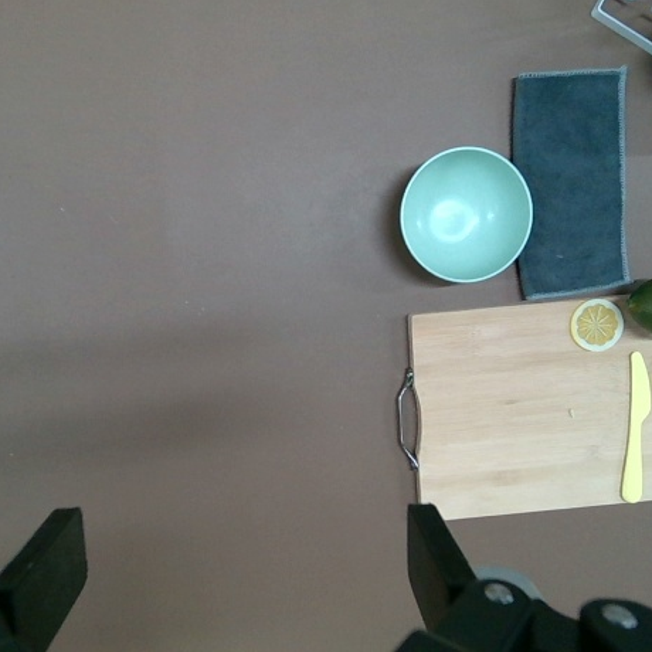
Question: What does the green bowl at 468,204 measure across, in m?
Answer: ~0.129 metres

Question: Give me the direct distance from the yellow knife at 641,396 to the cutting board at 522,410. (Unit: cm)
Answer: ~13.4 centimetres

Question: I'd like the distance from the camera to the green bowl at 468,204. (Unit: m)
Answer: ~0.578 metres

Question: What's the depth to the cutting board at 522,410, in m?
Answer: ~0.606 metres

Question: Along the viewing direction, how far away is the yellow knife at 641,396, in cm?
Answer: ~60.5 centimetres

